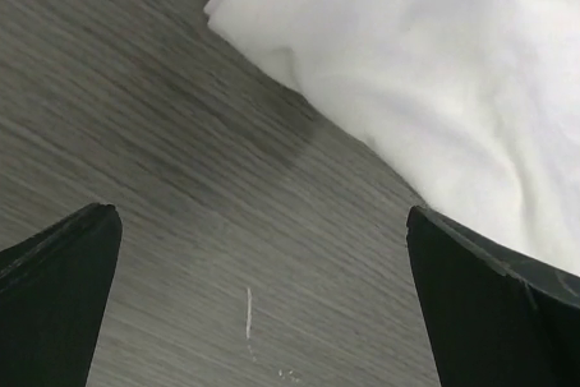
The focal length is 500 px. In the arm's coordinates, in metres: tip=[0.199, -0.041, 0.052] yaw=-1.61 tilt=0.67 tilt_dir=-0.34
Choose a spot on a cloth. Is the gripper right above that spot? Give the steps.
Cloth: pixel (472, 8)
Going straight down, the gripper lands at: (237, 180)
Offset right in the image ≈ 0.091 m
Offset up in the image ≈ 0.064 m
Image right, in the arm's axes = (cos(yaw), sin(yaw)) = (cos(-1.61), sin(-1.61)) = (-0.039, -0.999)
Image up, in the arm's axes = (-sin(yaw), cos(yaw)) = (0.999, -0.039)
Move = offset right * image right + offset up * image up = 0.091 * (-0.039, -0.999) + 0.064 * (0.999, -0.039) = (0.060, -0.093) m
New position = tip + move = (0.199, -0.041) + (0.060, -0.093) = (0.259, -0.134) m
Length of the move = sqrt(0.060^2 + (-0.093)^2) = 0.111 m
Lined up (within 0.02 m)? 0.111 >= 0.02, so no
